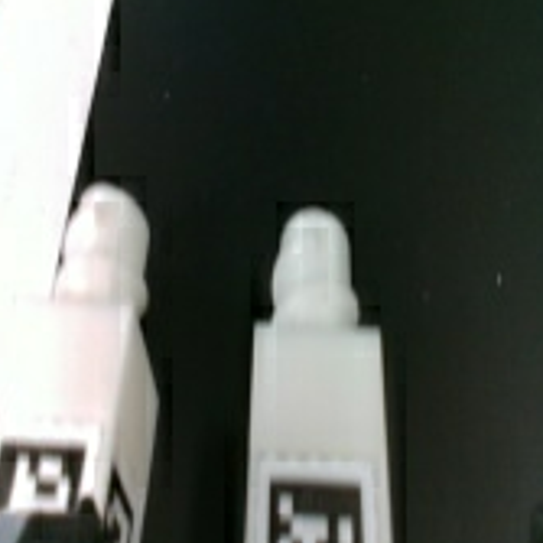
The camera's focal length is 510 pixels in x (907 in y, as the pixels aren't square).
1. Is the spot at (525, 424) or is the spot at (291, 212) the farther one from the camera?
spot at (291, 212)
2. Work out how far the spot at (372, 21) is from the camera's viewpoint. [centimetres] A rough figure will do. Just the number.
20
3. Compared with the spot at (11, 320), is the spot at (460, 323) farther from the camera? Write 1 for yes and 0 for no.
1
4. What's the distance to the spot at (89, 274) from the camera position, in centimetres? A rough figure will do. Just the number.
13
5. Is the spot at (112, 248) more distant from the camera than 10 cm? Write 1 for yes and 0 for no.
1
